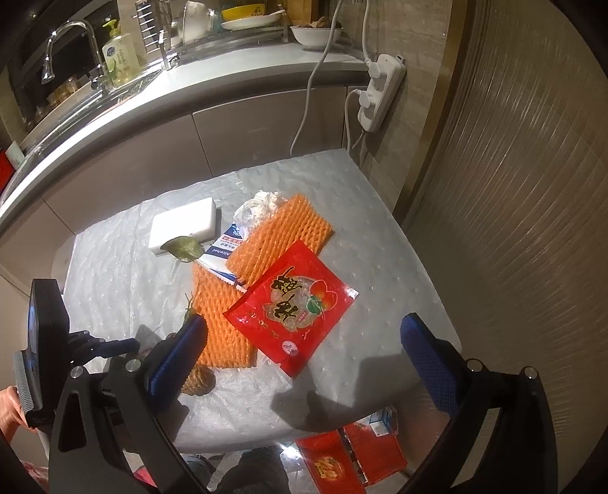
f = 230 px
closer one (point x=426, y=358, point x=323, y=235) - point x=426, y=358
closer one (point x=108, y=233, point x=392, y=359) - point x=392, y=359
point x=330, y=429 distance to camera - 7.7 in
